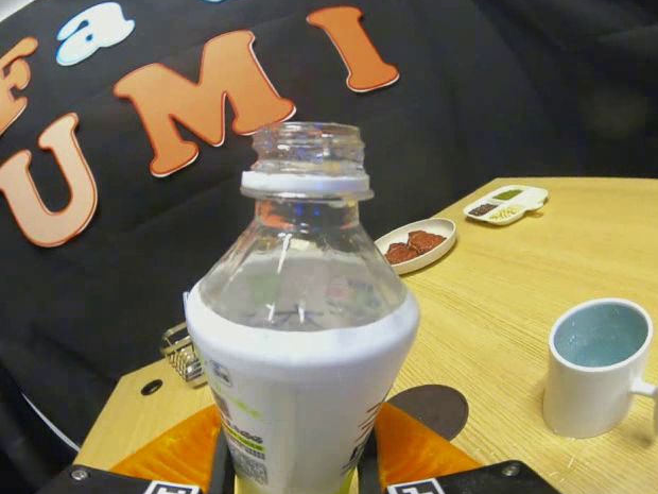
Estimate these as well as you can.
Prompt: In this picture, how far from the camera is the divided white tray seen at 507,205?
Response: About 26.0 inches.

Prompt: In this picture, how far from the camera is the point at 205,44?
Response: About 26.0 inches.

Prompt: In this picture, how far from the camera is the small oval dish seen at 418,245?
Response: About 25.2 inches.

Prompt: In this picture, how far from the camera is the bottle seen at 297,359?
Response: About 2.7 inches.

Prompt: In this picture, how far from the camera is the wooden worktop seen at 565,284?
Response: About 15.4 inches.

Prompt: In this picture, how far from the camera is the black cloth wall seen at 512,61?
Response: About 36.0 inches.

